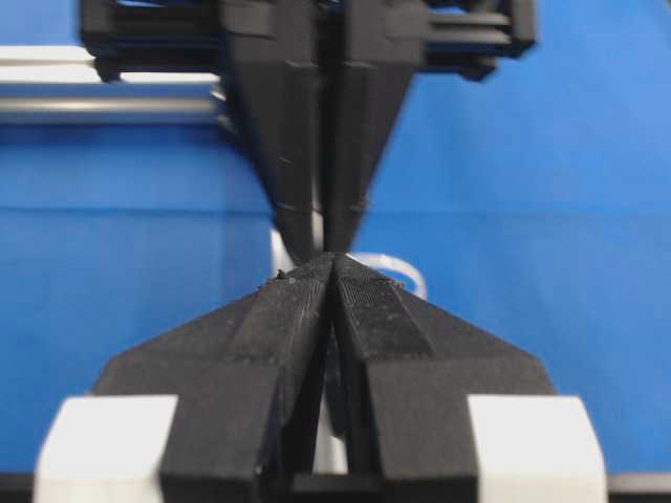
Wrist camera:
[request] Estimate how far pixel column 412, row 369 lies from pixel column 263, row 408 in the physical scene.
[reply] Around 17 millimeters.
[request] What's the depth to pixel column 263, row 408?
[reply] Somewhere near 69 millimeters.
[request] What is the Euclidean distance between pixel column 387, row 17 and pixel column 387, row 390?
[reply] Estimated: 156 millimeters.
[request] Pixel column 387, row 17 or pixel column 387, row 390, which one's closer?
[reply] Pixel column 387, row 390 is closest.
[request] What's the camera's distance to pixel column 388, row 212?
[reply] It's 320 millimeters away.
